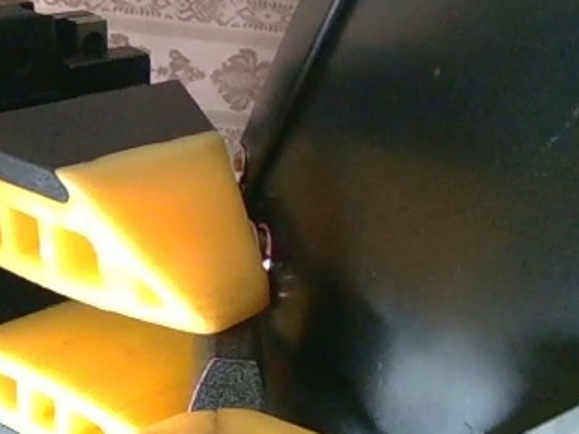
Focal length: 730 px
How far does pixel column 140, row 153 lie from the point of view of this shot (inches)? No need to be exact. About 5 inches.
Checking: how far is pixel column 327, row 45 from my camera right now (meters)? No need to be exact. It's 0.12 meters away.
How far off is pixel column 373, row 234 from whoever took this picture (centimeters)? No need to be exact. Estimated at 12 centimeters.
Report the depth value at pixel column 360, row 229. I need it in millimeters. About 120 millimeters.
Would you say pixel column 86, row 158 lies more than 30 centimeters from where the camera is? no
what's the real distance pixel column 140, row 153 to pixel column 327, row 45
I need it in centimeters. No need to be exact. Straight line: 4 centimeters.
